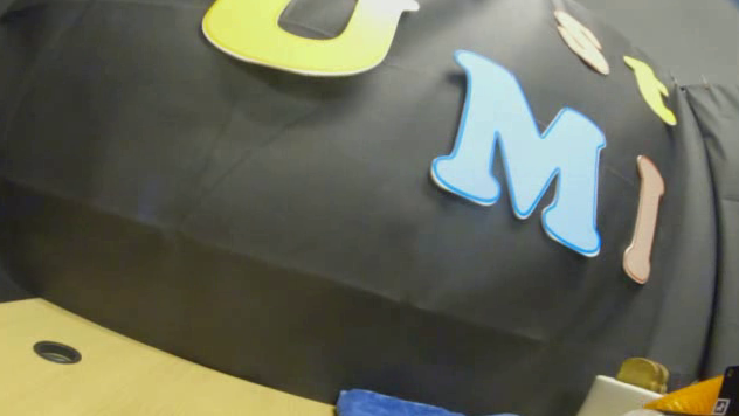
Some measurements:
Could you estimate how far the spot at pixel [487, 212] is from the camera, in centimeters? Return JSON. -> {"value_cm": 57.8}
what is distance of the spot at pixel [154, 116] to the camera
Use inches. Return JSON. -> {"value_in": 18.4}
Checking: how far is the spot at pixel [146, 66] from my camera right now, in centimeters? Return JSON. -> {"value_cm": 47.5}
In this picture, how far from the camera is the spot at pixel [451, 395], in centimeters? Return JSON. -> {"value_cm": 51.7}
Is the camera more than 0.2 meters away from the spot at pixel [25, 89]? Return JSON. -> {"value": true}
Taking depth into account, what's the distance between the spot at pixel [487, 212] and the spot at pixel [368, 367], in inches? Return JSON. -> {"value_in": 12.8}
